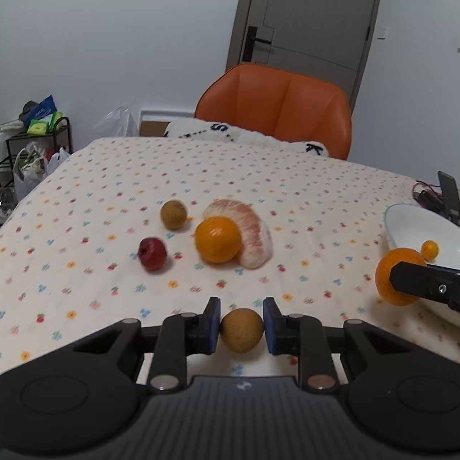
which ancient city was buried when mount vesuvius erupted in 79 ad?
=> pompeii was buried by that eruption, along with nearby herculaneum.
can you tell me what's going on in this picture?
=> a black gripper is holding a small round brown fruit over a table with a patterned cloth, with other fruit, a white bowl and a chair around it.
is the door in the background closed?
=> yes, the door looks closed.
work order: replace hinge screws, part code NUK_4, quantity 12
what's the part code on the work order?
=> the part code is NUK_4.
How far is the brown fruit seen at (241, 330) to the table seen at (101, 215)? I need it in cm. Number only.
=> 19.6
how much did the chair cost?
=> i can't tell what the chair cost from a photo.
the brown fruit seen at (241, 330), width
I need it in cm. Number only.
=> 2.4
